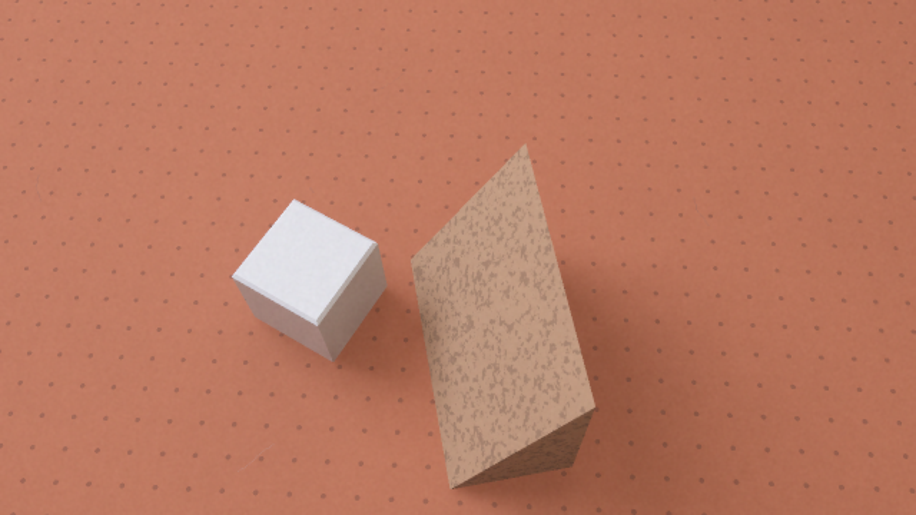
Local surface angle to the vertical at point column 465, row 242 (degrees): 33
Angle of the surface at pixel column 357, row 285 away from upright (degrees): 1
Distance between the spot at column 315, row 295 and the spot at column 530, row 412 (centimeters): 7
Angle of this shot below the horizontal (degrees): 62
